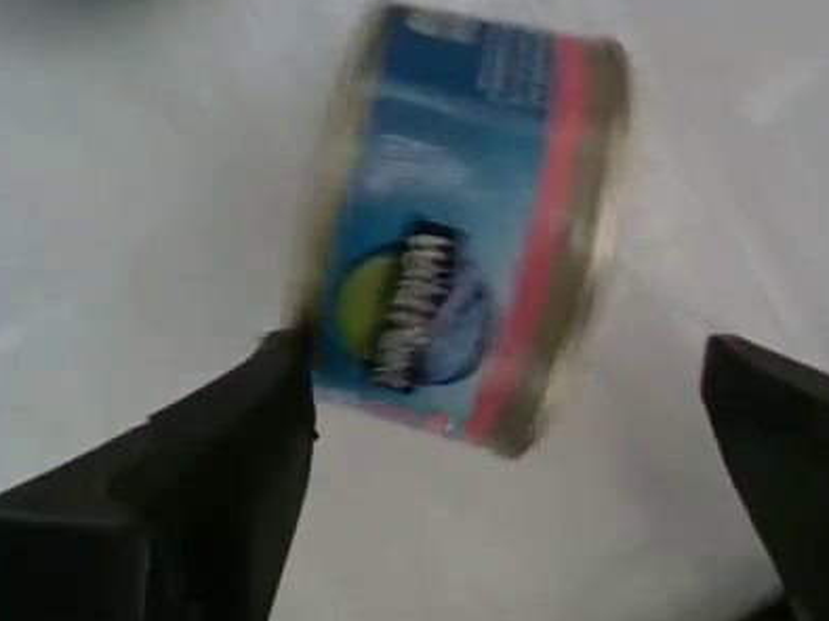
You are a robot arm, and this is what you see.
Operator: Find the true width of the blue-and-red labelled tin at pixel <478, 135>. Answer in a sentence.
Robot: The breadth of the blue-and-red labelled tin at pixel <478, 135> is about 4.2 cm.
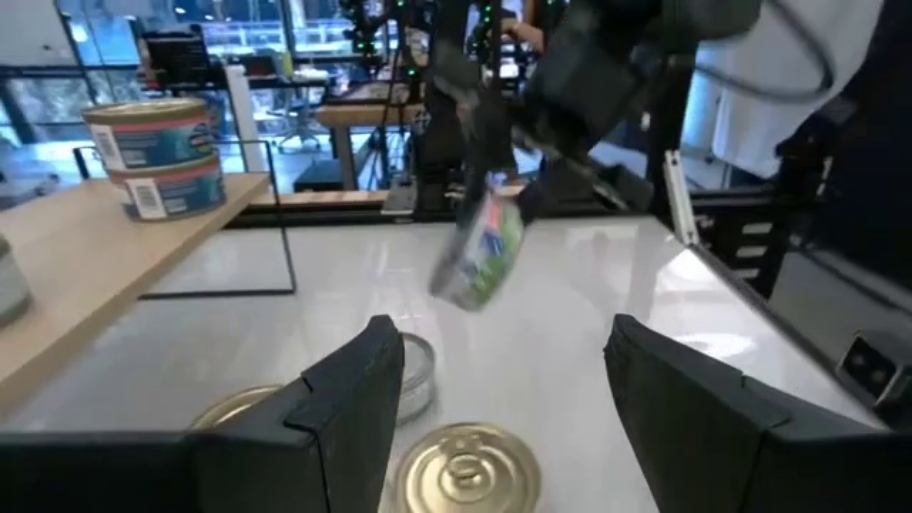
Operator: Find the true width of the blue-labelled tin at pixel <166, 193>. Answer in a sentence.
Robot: The breadth of the blue-labelled tin at pixel <166, 193> is about 4.0 cm.
